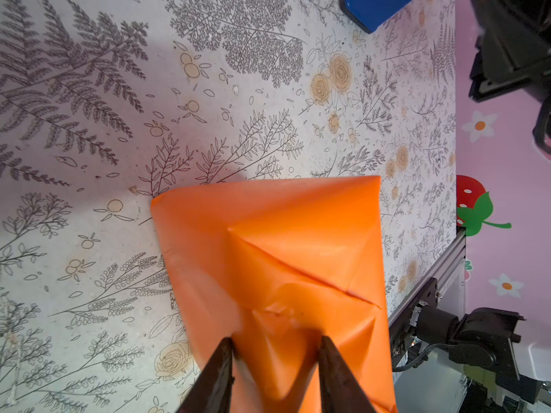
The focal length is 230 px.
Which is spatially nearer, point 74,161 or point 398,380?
point 74,161

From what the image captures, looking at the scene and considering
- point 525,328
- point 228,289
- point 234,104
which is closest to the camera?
point 228,289

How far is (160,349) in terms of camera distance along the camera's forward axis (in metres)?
0.18

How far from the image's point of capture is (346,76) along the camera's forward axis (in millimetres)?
287

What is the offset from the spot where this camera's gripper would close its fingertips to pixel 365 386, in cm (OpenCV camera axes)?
(4.3, 2.4, 1.3)

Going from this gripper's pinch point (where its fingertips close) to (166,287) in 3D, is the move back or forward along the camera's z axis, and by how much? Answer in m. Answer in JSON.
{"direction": "forward", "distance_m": 0.087}

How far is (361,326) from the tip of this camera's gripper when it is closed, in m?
0.04

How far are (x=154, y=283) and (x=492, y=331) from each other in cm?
45.5

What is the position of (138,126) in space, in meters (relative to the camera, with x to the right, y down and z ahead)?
(-0.094, -0.051, 0.162)

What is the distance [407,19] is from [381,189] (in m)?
0.24

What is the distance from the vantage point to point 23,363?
134 mm

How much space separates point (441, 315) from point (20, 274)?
21.49 inches

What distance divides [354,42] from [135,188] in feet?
0.96

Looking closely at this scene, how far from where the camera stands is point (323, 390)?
74mm

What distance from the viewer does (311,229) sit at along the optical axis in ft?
0.28

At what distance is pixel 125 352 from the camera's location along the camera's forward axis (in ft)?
0.54

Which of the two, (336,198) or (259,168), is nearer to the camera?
(336,198)

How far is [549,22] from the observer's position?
0.613ft

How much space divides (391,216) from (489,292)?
1.630 feet

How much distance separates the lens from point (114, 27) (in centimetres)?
15.2

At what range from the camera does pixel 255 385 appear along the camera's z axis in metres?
0.08

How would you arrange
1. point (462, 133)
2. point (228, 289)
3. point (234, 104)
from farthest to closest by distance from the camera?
point (462, 133) > point (234, 104) > point (228, 289)

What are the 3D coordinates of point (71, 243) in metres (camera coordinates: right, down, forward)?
(-0.128, 0.022, 0.144)

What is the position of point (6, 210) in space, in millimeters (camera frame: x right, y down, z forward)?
(-148, 2, 128)

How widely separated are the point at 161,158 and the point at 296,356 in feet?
0.50

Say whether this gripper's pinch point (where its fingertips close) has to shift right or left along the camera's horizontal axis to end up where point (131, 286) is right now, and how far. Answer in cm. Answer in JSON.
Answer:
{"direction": "left", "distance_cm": 10.4}

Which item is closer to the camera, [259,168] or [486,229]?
[259,168]
